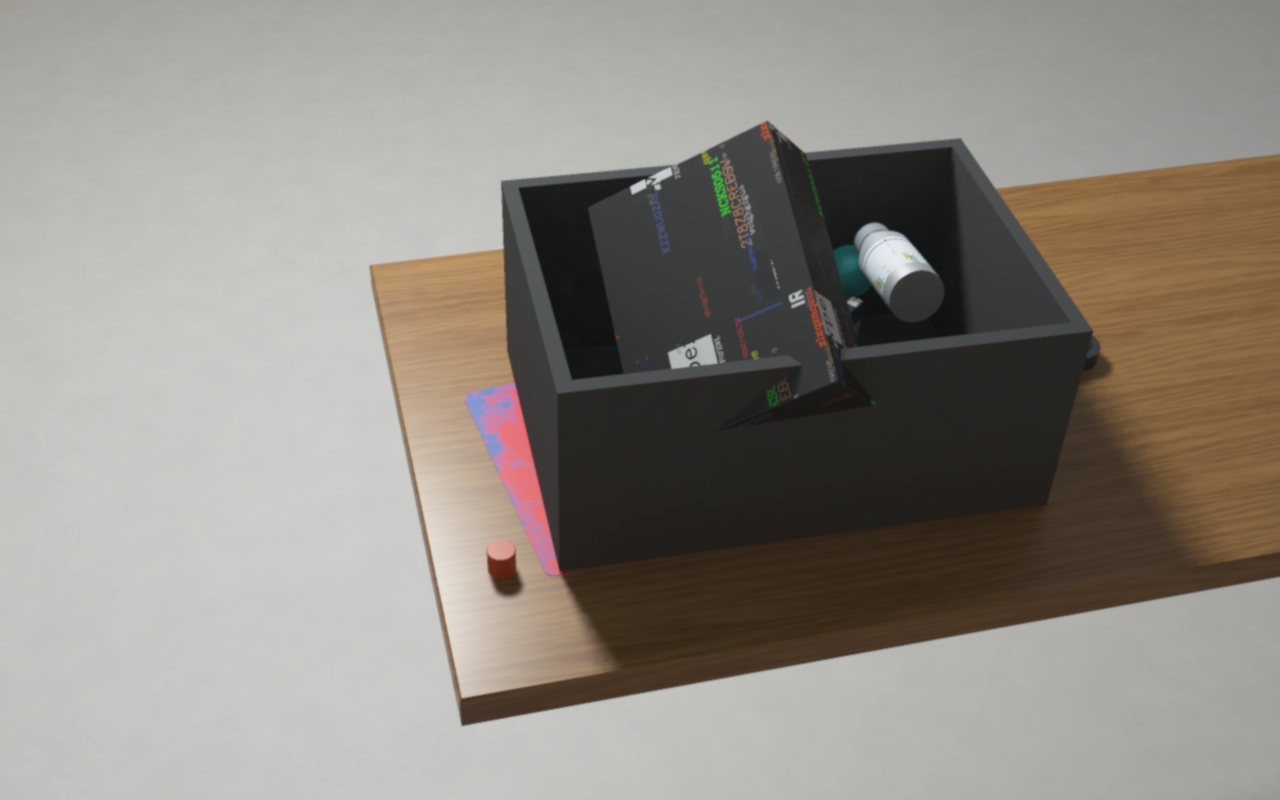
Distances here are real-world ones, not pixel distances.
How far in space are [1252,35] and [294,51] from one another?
198.9 centimetres

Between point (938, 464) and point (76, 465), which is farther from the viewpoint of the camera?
point (76, 465)

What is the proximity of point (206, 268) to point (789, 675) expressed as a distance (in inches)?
48.54

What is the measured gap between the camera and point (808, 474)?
44.99 inches

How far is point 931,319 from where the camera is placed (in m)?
1.38

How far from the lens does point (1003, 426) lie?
3.783 feet

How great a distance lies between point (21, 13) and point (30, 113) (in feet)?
1.37

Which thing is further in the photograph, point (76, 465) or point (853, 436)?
point (76, 465)

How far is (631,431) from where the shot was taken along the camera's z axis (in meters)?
1.08

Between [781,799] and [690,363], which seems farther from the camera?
[781,799]

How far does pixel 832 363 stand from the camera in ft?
3.48

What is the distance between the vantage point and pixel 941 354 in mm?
1093

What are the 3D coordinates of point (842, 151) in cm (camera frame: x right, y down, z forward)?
(16.4, -20.1, 128.1)

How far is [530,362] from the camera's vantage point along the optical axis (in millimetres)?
1179

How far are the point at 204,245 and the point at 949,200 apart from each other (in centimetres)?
168.0

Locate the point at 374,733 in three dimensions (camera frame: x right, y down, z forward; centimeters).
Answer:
(-32.0, 40.2, 191.1)

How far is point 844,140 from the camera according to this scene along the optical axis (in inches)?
117.17
